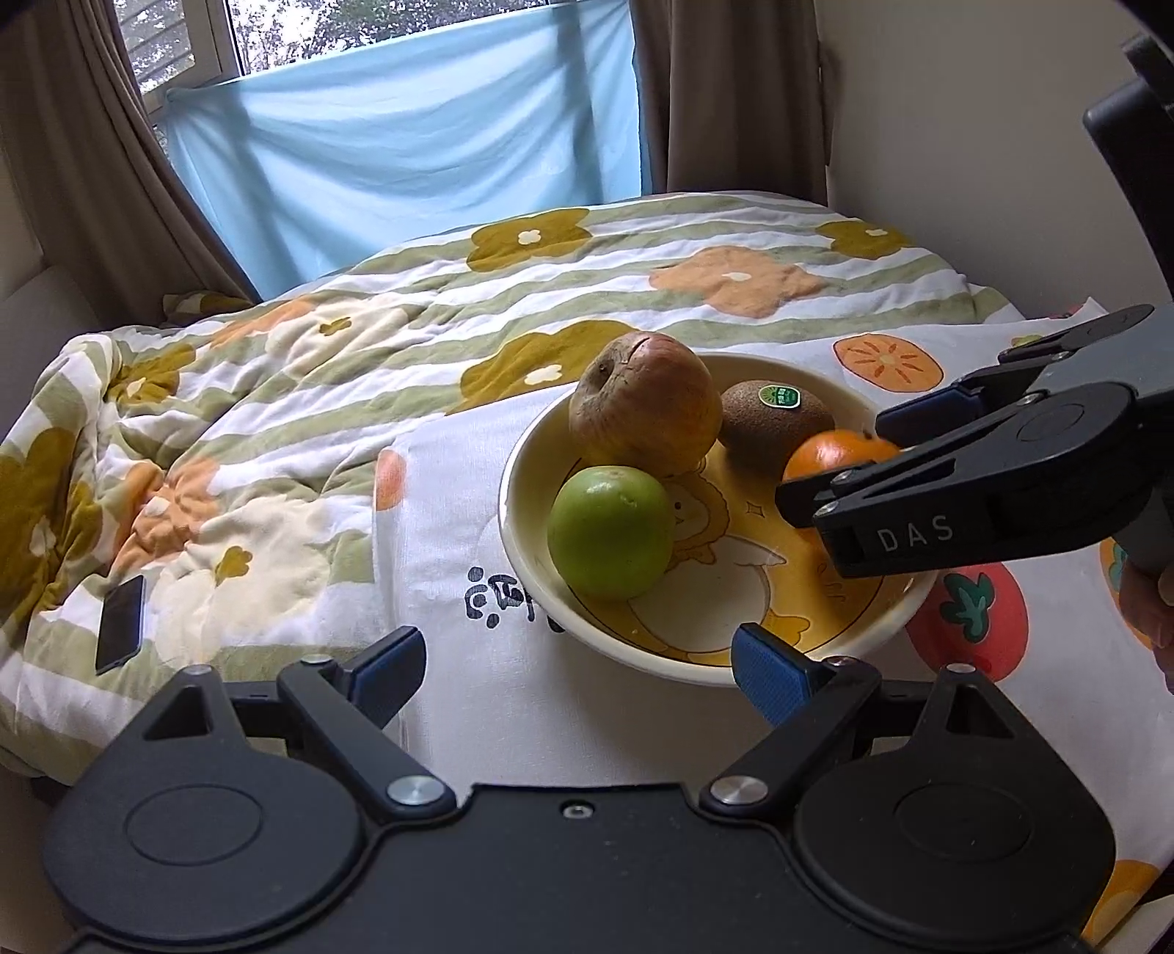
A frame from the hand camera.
In a camera coordinate system whose z axis points into the scene, would the phone sit at a lower z than the apple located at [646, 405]?
Answer:
no
To set a cup at the far right of the pair in the image, next to which object should it go, the kiwi or the phone?
Answer:
the kiwi
On a slide of this picture viewed from its reverse side, which way from the phone is the apple, right or left?
Answer:
left
Suppose you stand behind the camera facing the same way. Which shoulder, left or right, is the kiwi closer to?
Answer:
right
Reading the image from its top edge downward, does the phone come before the kiwi?
Answer:
no
